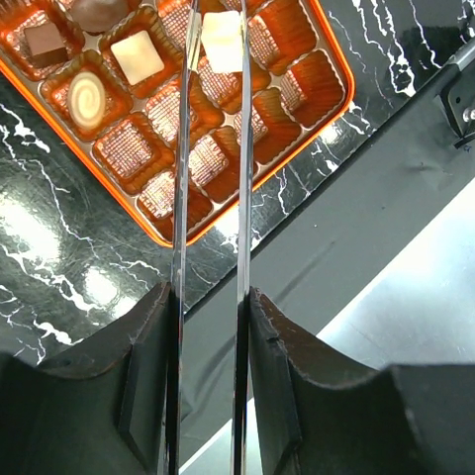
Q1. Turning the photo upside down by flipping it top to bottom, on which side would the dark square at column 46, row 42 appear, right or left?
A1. left

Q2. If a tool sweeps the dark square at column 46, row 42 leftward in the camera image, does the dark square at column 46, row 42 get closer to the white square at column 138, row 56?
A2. no

